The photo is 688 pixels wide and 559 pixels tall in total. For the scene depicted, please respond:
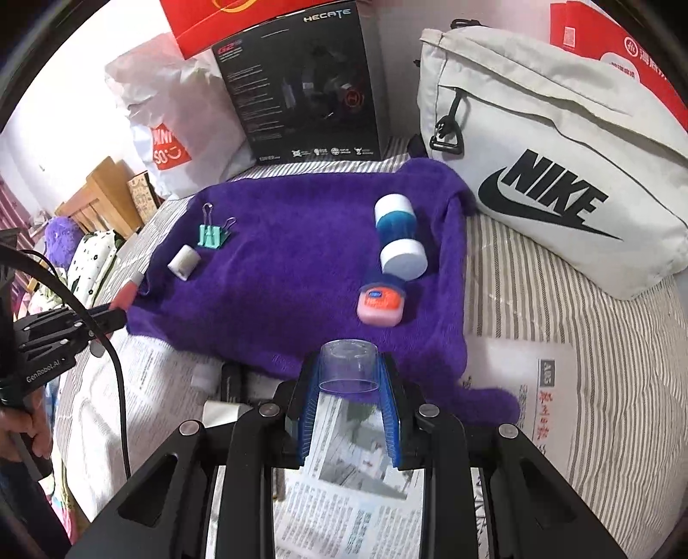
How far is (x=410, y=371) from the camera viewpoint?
0.552ft

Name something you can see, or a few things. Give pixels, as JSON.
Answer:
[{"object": "small clear plastic cup", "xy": [348, 366]}]

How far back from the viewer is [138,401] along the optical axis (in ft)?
0.633

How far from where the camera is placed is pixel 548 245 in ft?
0.658

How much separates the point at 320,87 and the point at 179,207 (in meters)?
0.314

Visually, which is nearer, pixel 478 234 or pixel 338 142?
pixel 478 234

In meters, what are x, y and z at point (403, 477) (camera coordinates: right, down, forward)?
(0.035, 0.119, 0.138)

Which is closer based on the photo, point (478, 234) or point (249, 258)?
point (478, 234)

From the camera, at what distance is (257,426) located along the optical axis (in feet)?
0.217

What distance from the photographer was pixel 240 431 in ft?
0.206

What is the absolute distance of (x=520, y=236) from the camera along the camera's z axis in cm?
22.7

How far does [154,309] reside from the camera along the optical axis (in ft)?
0.795

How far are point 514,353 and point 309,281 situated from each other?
0.589 ft

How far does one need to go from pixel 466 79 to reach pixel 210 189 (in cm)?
34.1

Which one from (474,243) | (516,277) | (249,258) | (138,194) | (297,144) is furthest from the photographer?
(138,194)

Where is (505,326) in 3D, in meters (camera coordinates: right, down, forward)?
(0.122, 0.026, 0.181)

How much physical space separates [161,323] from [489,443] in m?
0.257

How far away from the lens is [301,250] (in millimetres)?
255
